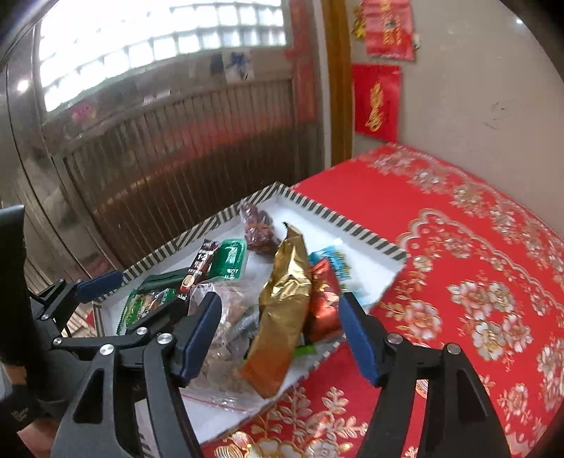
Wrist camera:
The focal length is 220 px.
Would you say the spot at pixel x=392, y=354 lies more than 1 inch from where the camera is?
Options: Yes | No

Yes

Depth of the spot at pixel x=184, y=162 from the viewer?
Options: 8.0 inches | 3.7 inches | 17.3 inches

17.3 inches

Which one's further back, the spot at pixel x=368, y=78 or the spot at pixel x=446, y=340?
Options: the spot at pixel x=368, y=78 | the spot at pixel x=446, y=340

the spot at pixel x=368, y=78

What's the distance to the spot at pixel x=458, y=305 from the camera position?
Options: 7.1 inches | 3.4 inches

7.1 inches

